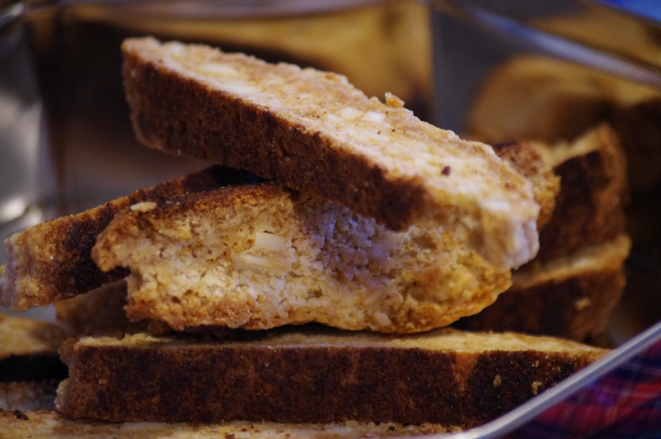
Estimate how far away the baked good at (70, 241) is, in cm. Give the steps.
Edge pixels: (4, 267), (263, 179)
True span: about 5.6 cm
Span in the image = sqrt((263 - 4)^2 + (267 - 179)^2) = 274 px
Focal length: about 4110 px
Distance = focal length * true span / span in the image = 4110 * 5.6 / 274 = 84.0 cm
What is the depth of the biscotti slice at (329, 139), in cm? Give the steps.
Edge pixels: (123, 68), (539, 216)
True span: about 8.8 cm
Span in the image = sqrt((539 - 123)^2 + (216 - 68)^2) = 442 px
Distance = focal length * true span / span in the image = 4110 * 8.8 / 442 = 81.8 cm
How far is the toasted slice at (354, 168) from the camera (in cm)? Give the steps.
Edge pixels: (123, 68), (539, 215)
True span: about 8.8 cm
Span in the image = sqrt((539 - 123)^2 + (215 - 68)^2) = 441 px
Distance = focal length * true span / span in the image = 4110 * 8.8 / 441 = 82.0 cm
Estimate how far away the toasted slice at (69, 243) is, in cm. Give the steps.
Edge pixels: (4, 267), (265, 180)
True span: about 5.6 cm
Span in the image = sqrt((265 - 4)^2 + (267 - 180)^2) = 275 px
Distance = focal length * true span / span in the image = 4110 * 5.6 / 275 = 83.7 cm
